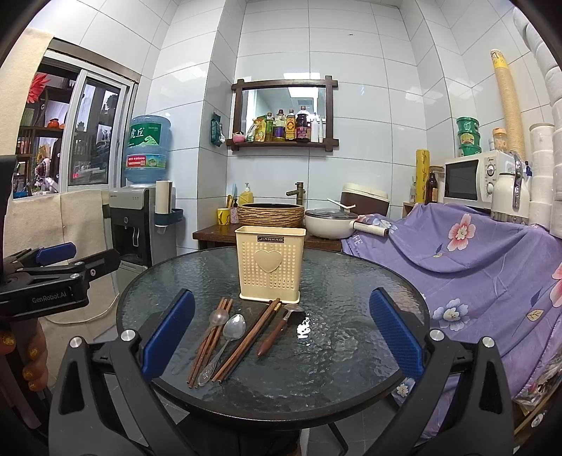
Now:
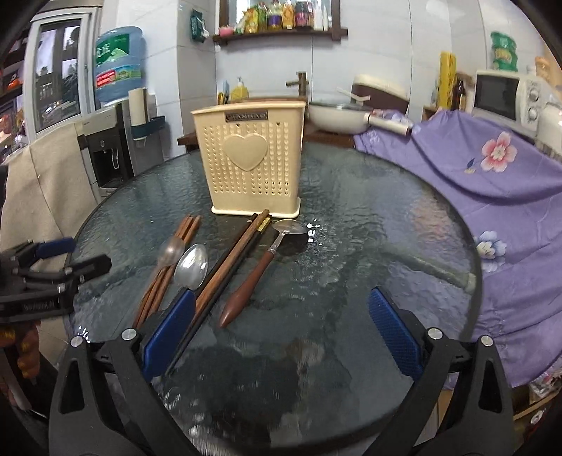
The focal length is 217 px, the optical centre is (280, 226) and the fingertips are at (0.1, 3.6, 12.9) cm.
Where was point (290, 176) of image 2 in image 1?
[295, 277]
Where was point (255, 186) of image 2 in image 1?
[272, 282]
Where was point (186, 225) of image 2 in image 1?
[224, 303]
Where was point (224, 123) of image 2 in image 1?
[256, 241]
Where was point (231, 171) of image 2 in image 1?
[257, 271]
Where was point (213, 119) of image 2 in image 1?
[249, 238]
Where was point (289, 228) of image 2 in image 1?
[294, 308]
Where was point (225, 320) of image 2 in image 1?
[260, 353]
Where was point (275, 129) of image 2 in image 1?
[287, 248]
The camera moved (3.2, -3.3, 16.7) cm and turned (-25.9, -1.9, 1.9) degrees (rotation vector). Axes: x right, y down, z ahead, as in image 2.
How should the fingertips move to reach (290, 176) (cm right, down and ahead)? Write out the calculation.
In image 1: (295, 277)
Lens distortion: small
Corrected for the turn = (295, 277) rotated by (25.9, 1.9, -1.9) degrees = (302, 177)
Disparity in x = 302 − 290 = 12 px
Pixels from centre = 302 − 280 = 22 px
Depth = (focal length × move right − pixels from centre × move ahead) / disparity = (217 × 3.2 − 22 × 16.7) / 12 = (694.4 − 367.4) / 12 = 327 / 12 = 27.2 cm
Right of the camera = (x − centre x) × depth / focal length = (290 − 280) × 27.2 / 217 = 1.3 cm
Down from the camera = (y − centre y) × depth / focal length = (176 − 226) × 27.2 / 217 = -6.3 cm
Offset = (right, down, depth) − fingertips = (1.3, -6.3, 27.2) − (0.1, 3.6, 12.9) = (1.2, -9.9, 14.3) cm
Would the fingertips close on that exact spot? no
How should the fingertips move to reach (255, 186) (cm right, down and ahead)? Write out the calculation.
In image 1: (272, 282)
Lens distortion: small
Corrected for the turn = (272, 282) rotated by (25.9, 1.9, -1.9) degrees = (280, 182)
Disparity in x = 280 − 255 = 25 px
Pixels from centre = 280 − 280 = 0 px
Depth = (focal length × move right − pixels from centre × move ahead) / disparity = (217 × 3.2 − 0 × 16.7) / 25 = (694.4 − 0) / 25 = 694.4 / 25 = 27.8 cm
Right of the camera ≈ -3.2 cm
Down from the camera ≈ -5.3 cm
Offset = (right, down, depth) − fingertips = (-3.2, -5.3, 27.8) − (0.1, 3.6, 12.9) = (-3.3, -8.9, 14.9) cm
Would the fingertips close on that exact spot? no
